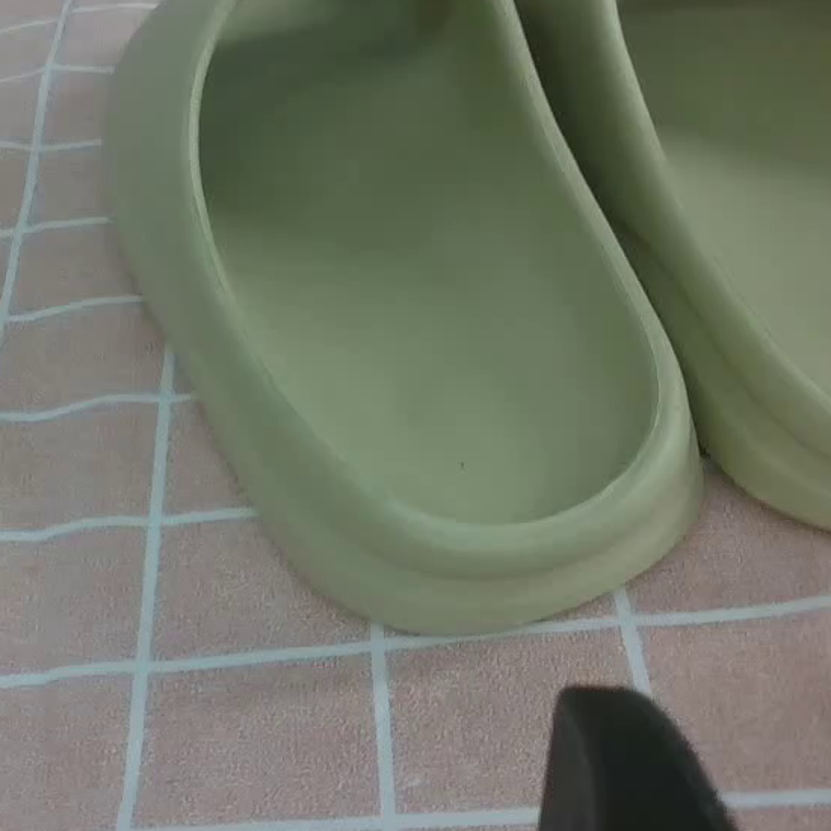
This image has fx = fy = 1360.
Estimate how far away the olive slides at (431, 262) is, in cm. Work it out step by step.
Real span ≈ 9.6 cm
Endpoints: (183, 373), (589, 192)
Span in pixels = sqrt((589 - 183)^2 + (373 - 192)^2) = 445 px
Depth = focal length * real span / span in pixels = 1360 * 9.6 / 445 = 29.3 cm
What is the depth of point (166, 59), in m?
0.324
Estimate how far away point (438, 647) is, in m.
0.267
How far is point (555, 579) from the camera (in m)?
0.252
